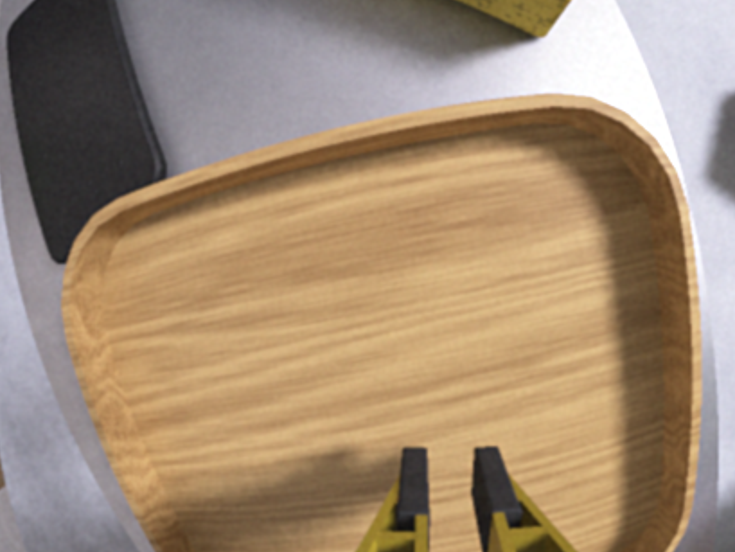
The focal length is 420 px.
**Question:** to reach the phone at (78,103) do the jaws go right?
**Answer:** No.

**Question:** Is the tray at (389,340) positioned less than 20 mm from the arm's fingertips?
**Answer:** No.

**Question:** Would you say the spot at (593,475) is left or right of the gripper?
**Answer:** My answer: right.

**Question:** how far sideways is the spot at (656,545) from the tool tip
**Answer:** It's 10.0 cm to the right.

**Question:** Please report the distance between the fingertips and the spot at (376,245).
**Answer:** 7.9 cm in a straight line.

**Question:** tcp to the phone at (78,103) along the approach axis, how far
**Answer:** Around 1.5 cm to go.

